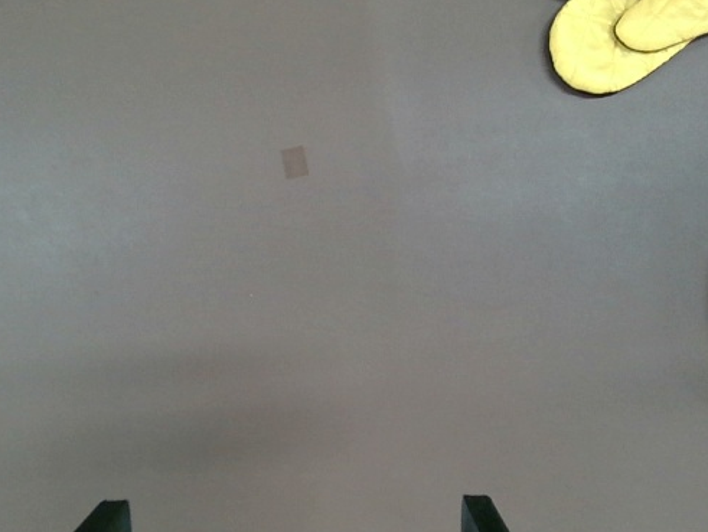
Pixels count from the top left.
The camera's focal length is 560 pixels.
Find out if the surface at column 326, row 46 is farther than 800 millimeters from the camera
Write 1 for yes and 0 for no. 0
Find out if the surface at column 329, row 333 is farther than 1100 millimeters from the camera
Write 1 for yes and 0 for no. 0
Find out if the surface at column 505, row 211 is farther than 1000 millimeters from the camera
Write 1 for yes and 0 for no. 0
